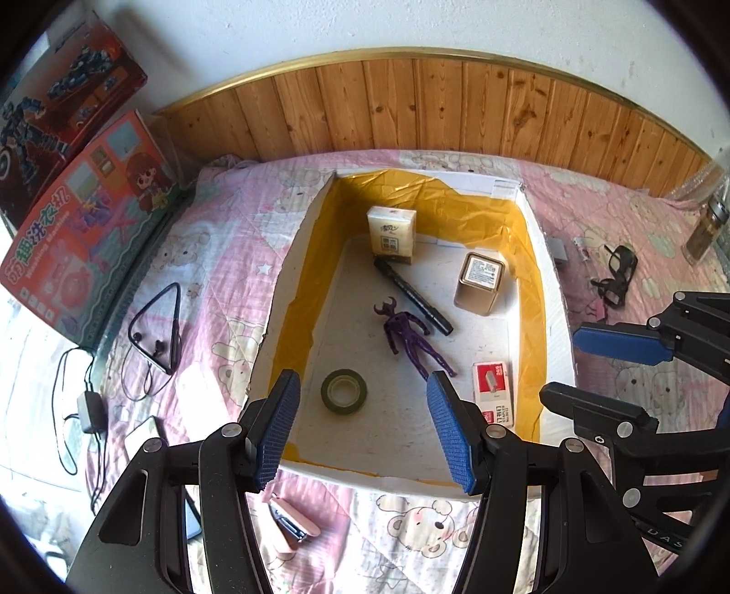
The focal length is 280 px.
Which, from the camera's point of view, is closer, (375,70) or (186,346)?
(186,346)

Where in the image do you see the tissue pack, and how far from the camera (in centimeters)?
(392,232), 32.5 centimeters

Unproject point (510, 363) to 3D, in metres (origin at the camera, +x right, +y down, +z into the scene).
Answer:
(0.164, 0.066, 0.275)

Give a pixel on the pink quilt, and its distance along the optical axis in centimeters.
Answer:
(219, 282), 39.4 centimeters

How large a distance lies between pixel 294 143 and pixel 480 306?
1.698 ft

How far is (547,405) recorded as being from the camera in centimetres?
10.2

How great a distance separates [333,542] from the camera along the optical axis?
19.9 cm

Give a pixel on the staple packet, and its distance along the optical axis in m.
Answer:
(492, 392), 0.249 m

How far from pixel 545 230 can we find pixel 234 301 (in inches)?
19.08

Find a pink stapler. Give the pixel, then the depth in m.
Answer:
(292, 526), 0.198 m

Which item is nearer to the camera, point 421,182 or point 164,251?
point 421,182

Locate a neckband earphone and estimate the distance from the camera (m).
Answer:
(175, 349), 0.337 m

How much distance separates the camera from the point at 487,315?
1.014ft

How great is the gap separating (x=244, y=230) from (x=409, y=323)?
330 mm

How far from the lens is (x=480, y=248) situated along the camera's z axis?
0.359 m

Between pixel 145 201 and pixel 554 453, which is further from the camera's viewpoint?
pixel 145 201

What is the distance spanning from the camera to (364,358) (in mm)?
304

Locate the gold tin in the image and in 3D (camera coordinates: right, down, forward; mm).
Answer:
[478,282], at (125, -21, 281)

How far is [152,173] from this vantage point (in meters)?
0.486

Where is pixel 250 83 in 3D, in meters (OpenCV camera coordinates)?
(-0.226, -0.448, 0.414)

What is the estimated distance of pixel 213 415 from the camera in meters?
0.284

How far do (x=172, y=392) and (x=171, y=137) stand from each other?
2.003ft

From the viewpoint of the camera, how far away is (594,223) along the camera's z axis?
372 millimetres
